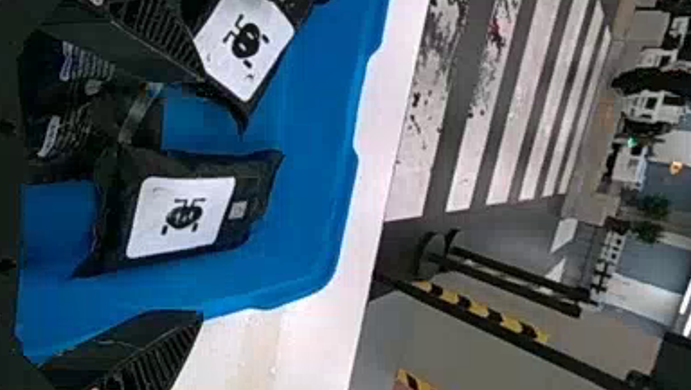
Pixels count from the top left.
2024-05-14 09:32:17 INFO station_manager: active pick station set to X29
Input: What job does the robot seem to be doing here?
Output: It seems to be picking packages out of a bin.
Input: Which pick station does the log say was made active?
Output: The log says the active pick station was set to X29.
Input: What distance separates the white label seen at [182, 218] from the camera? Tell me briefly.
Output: I'd estimate 0.26 metres.
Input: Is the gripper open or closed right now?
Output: The gripper looks open, with its black fingers spread apart.
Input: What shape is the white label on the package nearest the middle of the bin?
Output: Roughly rectangular with rounded corners
